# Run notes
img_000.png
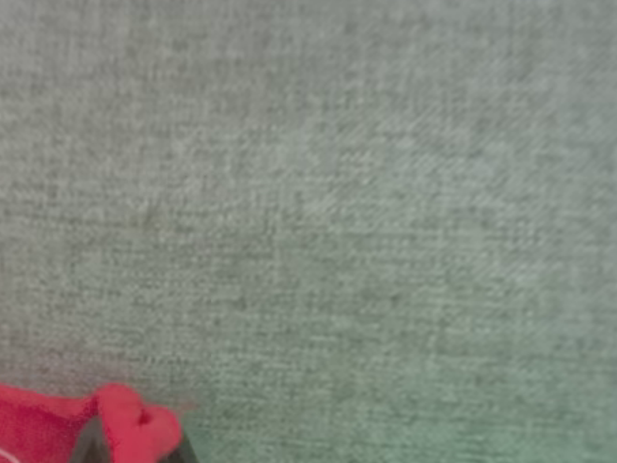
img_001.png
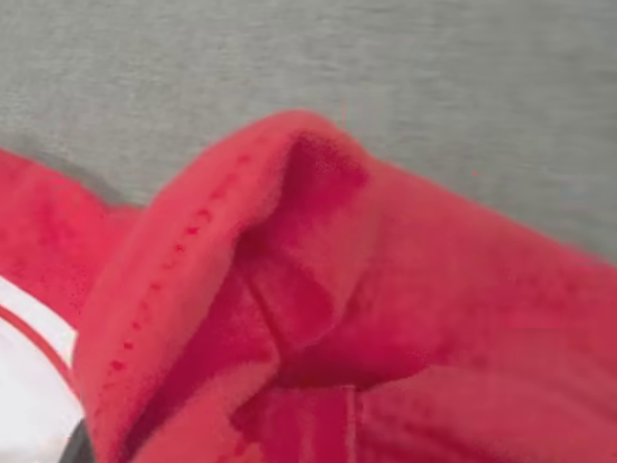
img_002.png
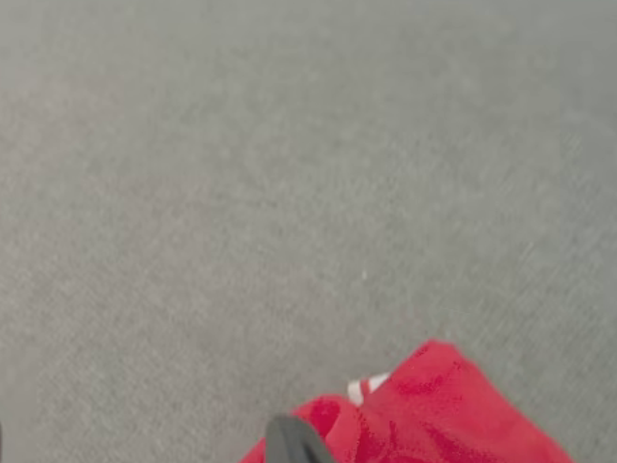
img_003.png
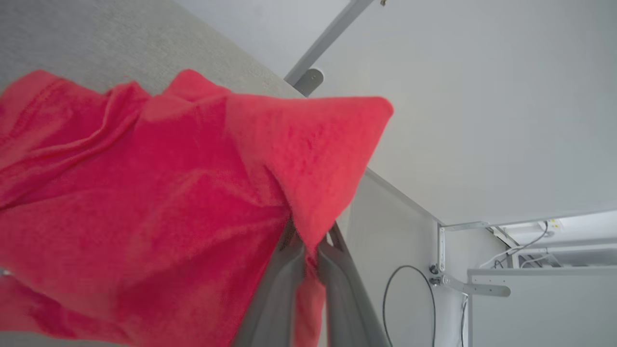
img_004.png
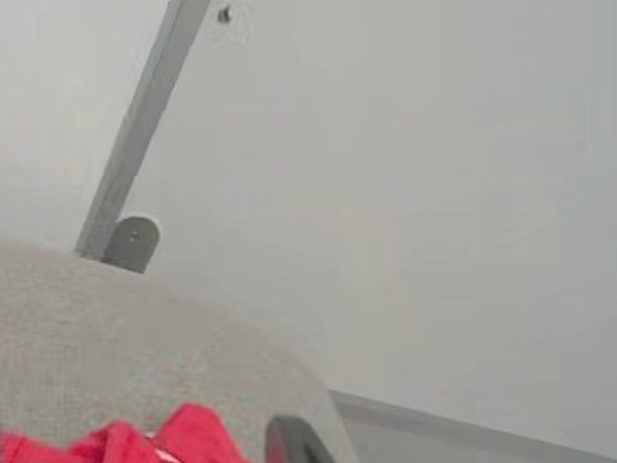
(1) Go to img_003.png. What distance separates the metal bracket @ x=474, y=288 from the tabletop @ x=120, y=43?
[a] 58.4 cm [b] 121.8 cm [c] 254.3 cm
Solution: b
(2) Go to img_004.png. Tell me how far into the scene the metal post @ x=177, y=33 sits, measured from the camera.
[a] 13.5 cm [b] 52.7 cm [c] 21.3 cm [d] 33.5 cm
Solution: b
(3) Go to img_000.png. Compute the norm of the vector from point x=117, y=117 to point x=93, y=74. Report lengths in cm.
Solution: 0.8 cm
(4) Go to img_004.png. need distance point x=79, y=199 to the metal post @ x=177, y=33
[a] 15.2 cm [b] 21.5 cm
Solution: a
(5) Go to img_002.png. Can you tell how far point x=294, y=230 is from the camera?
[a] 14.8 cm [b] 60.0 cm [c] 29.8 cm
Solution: c
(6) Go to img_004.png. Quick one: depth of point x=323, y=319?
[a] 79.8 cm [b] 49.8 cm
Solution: a
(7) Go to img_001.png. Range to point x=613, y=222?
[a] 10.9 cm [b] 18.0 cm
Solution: b
